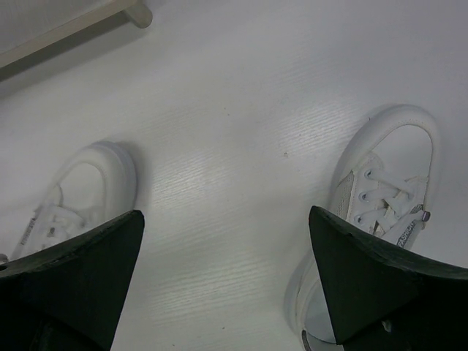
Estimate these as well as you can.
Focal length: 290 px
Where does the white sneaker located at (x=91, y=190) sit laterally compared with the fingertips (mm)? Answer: 147 millimetres to the left
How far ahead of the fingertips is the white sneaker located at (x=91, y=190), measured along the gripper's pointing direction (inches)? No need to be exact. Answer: 4 inches
